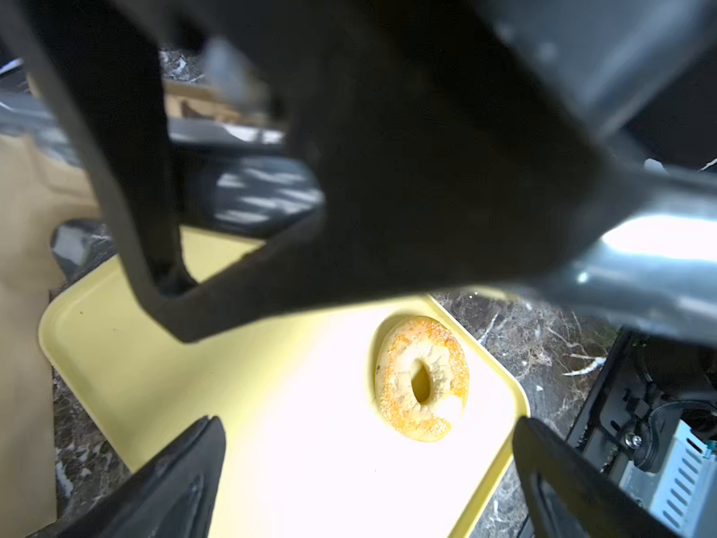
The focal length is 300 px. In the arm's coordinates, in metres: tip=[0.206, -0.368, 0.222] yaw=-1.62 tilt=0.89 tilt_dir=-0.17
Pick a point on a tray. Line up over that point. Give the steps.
Tray: at (324, 473)
Spot straight below the gripper: (337, 412)
Gap right in the image ≈ -0.010 m
Gap up in the image ≈ -0.045 m
Image right, in the arm's axes = (cos(yaw), sin(yaw)) = (cos(-1.62), sin(-1.62)) = (-0.049, -0.999)
Image up, in the arm's axes = (-sin(yaw), cos(yaw)) = (0.999, -0.049)
Move = gap right × image right + gap up × image up = -0.010 × (-0.049, -0.999) + (-0.045) × (0.999, -0.049) = (-0.044, 0.012) m
New position = tip + move = (0.206, -0.368) + (-0.044, 0.012) = (0.162, -0.356) m
Distance to move = √((-0.044)² + 0.012²) = 0.046 m
Lined up before moving (within 0.02 m)? 0.046 ≥ 0.02, so no
